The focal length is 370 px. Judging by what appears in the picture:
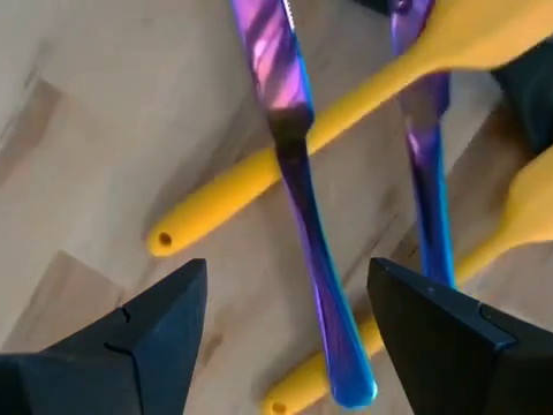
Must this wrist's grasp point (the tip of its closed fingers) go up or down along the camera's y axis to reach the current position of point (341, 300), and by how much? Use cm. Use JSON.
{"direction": "down", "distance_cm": 2.1}

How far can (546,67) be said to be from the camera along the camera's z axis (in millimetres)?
151

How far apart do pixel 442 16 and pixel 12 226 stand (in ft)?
0.66

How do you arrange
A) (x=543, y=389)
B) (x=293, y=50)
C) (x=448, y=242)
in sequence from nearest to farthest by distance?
(x=543, y=389)
(x=293, y=50)
(x=448, y=242)

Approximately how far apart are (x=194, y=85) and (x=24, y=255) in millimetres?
110

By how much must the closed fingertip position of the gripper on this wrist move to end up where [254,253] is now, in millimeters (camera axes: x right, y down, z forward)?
(-16, 2, 64)

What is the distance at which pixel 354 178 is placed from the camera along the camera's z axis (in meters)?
0.17

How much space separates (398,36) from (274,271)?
11.3cm

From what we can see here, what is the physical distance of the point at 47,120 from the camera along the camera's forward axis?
160mm

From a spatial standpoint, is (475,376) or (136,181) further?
(136,181)

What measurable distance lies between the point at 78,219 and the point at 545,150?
0.686 ft

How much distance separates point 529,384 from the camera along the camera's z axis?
0.06m

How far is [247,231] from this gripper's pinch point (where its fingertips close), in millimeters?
66

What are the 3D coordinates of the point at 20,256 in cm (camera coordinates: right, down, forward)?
(-11.9, 2.3, 16.7)

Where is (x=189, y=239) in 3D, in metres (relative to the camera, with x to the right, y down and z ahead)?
(-0.038, 0.014, 0.162)

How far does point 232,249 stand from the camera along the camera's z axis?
172mm

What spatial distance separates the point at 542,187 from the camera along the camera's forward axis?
0.16 metres

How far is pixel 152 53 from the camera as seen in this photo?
16.0 centimetres

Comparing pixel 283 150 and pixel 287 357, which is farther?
pixel 287 357

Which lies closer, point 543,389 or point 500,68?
point 543,389

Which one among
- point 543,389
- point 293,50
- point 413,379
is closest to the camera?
point 543,389

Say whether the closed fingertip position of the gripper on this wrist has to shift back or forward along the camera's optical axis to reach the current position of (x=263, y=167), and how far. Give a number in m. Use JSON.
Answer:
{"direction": "forward", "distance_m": 0.046}

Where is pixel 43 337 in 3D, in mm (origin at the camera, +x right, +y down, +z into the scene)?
(-112, 62, 172)

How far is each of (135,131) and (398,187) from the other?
4.76 inches

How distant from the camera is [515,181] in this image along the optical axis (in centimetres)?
16.6

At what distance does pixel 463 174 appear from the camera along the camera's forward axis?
174 millimetres

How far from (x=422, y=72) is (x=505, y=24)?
0.102 ft
